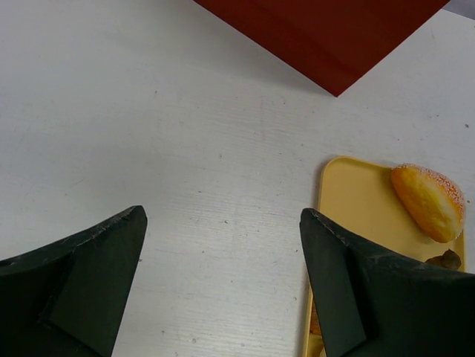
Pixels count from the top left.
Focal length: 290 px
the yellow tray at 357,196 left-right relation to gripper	right
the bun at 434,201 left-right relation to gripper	right
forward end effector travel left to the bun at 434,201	123 mm
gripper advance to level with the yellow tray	150 mm
